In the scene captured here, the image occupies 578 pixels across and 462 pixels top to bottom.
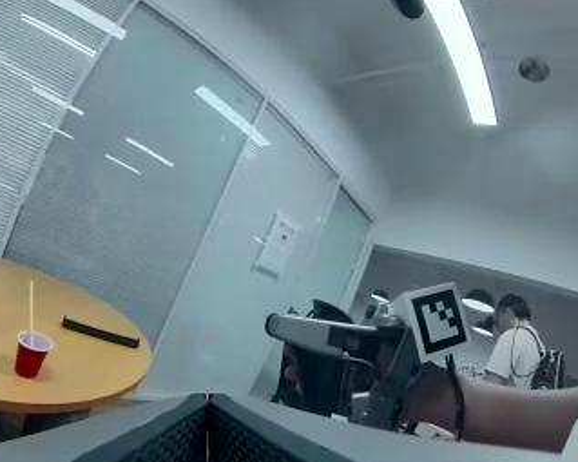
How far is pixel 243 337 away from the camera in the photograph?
2171 millimetres

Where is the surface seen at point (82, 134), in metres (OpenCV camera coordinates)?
(-1.042, -0.547, 1.133)

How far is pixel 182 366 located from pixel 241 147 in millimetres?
1685

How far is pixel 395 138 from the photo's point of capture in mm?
3400

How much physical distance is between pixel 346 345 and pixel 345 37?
9.082 ft

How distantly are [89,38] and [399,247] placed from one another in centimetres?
346.1

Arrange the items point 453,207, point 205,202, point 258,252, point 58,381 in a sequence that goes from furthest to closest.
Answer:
point 453,207, point 258,252, point 205,202, point 58,381

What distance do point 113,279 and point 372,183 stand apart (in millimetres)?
2963

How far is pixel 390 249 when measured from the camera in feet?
11.100

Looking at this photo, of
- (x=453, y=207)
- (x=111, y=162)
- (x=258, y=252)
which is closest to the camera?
(x=111, y=162)

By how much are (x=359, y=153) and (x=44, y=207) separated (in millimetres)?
2959

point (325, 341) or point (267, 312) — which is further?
point (267, 312)

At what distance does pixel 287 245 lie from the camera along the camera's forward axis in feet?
7.826

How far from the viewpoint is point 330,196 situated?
2.755 meters

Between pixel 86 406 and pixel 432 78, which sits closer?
pixel 86 406

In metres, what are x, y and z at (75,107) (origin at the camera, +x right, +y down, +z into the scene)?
(-1.061, -0.694, 1.087)

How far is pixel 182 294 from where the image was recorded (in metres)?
1.691

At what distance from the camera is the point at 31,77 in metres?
0.895

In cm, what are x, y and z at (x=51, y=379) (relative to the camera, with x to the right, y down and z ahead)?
(-46.8, 30.7, 36.6)

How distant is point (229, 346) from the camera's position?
6.783 feet

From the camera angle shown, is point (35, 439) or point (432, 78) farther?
point (432, 78)

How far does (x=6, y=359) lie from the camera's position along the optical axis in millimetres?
320

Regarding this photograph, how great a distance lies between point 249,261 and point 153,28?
1.743 meters
